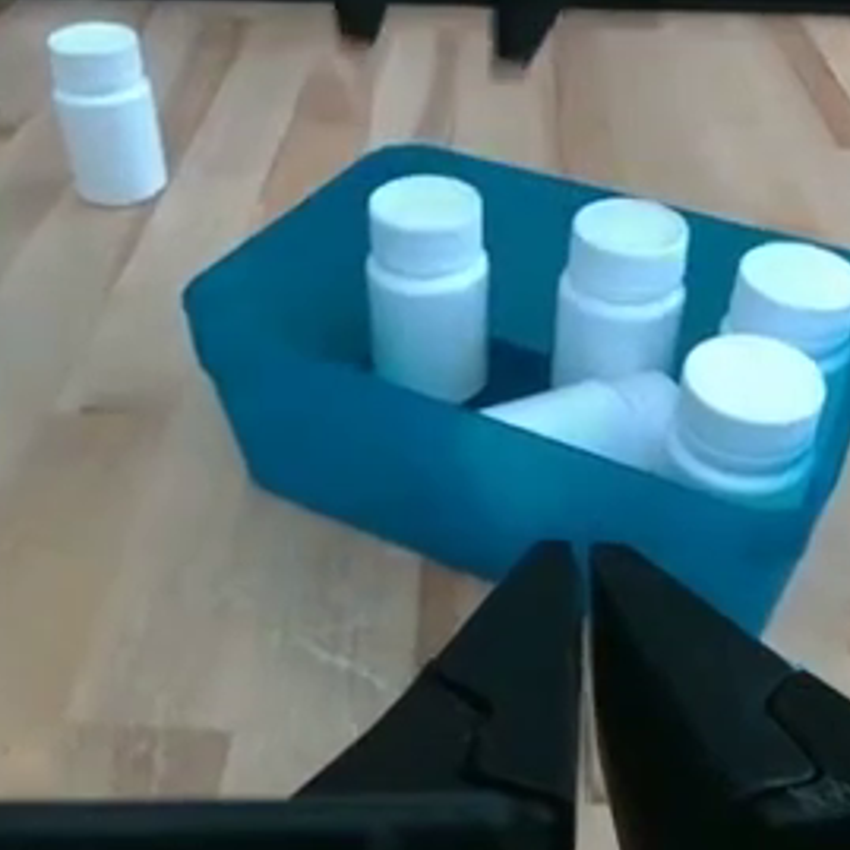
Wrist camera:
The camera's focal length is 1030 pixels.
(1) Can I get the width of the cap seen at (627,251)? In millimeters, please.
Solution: About 33 millimeters
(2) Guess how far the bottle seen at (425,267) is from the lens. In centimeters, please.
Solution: About 31.9 centimeters
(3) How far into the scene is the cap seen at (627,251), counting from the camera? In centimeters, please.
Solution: About 30.5 centimeters
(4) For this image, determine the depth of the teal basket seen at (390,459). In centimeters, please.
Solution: About 28.2 centimeters
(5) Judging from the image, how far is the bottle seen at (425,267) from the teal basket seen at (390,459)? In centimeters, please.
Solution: About 6.9 centimeters
